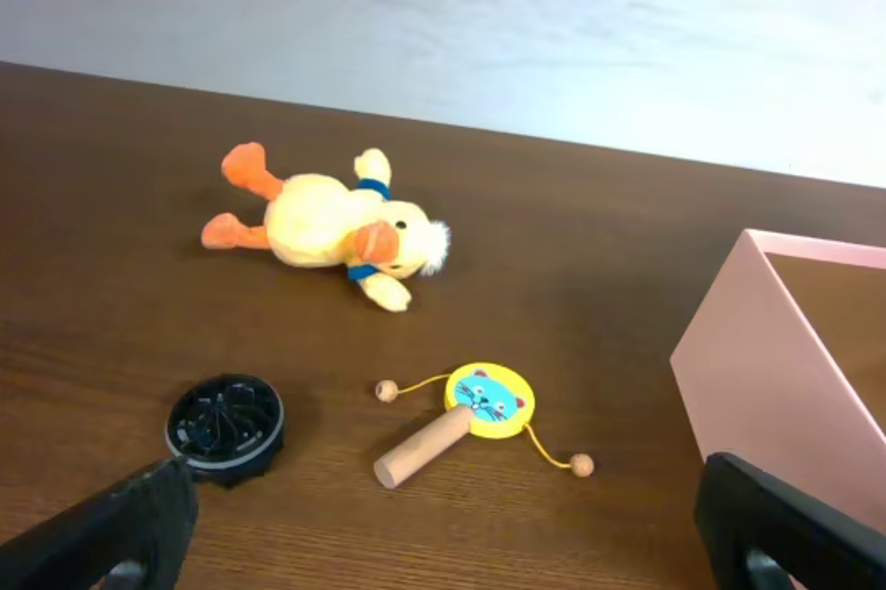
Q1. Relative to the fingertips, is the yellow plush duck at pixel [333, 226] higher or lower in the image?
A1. higher

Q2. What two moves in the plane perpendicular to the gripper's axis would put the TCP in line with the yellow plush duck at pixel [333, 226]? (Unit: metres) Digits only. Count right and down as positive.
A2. (-0.073, 0.037)

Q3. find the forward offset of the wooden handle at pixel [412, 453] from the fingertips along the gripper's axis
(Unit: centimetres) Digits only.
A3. 12.2

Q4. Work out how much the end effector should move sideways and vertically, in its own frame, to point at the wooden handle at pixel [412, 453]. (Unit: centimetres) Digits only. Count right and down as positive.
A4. (-1.7, 10.5)

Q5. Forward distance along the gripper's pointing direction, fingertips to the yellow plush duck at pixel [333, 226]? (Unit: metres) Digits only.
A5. 0.251

